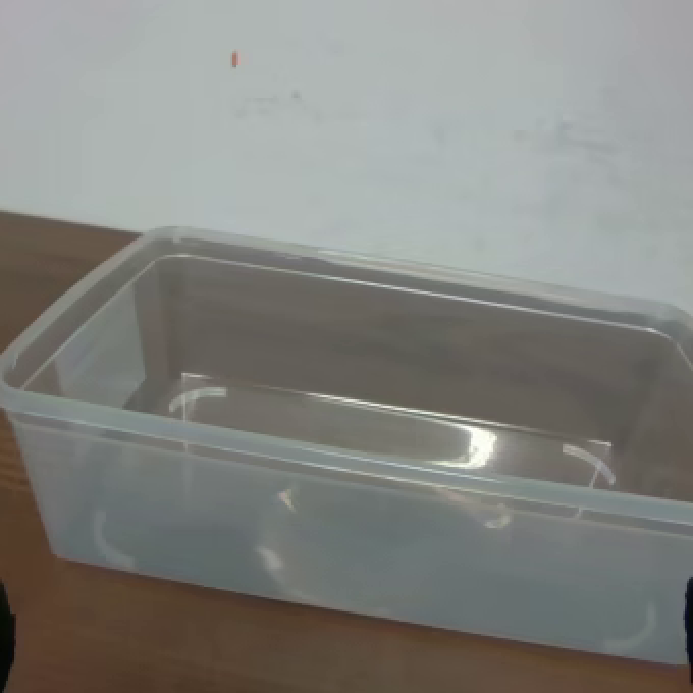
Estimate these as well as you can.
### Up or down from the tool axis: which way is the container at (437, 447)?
Move down.

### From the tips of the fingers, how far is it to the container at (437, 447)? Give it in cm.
The gap is 31.2cm.

